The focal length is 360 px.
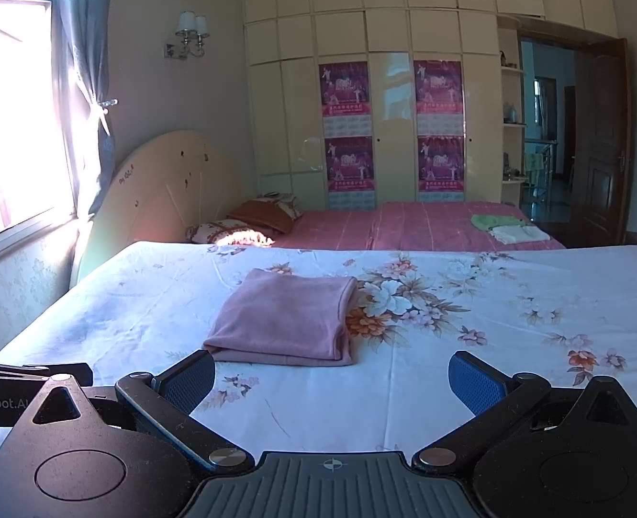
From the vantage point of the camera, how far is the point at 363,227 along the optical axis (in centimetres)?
210.8

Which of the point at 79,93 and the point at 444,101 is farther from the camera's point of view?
the point at 444,101

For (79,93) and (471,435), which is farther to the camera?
(79,93)

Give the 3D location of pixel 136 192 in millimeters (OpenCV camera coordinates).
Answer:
(-807, -296, 1422)

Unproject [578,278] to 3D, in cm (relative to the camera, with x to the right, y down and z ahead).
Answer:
(61.0, 4.2, 68.0)

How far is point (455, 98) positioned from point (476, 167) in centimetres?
60.3

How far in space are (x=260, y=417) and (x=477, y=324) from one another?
1.324 feet

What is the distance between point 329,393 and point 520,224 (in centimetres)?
168.0

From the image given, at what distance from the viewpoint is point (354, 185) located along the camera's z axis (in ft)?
9.57

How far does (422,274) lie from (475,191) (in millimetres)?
2326

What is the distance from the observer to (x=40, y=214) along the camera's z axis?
100.1 cm

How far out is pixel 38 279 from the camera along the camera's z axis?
967mm

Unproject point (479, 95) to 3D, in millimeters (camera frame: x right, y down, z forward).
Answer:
(1283, -1325, 2463)

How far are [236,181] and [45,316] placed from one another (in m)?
1.96

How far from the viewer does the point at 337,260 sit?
0.92 m

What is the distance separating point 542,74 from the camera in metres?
3.99

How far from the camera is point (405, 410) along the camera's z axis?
1.419ft

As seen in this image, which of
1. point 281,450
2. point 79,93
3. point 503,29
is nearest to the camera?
point 281,450

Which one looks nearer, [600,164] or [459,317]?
[459,317]

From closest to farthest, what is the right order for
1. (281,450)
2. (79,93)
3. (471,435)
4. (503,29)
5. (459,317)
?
1. (471,435)
2. (281,450)
3. (459,317)
4. (79,93)
5. (503,29)

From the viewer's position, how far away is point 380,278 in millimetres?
801

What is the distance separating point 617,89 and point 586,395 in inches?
140.10

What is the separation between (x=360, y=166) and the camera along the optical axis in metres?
2.86
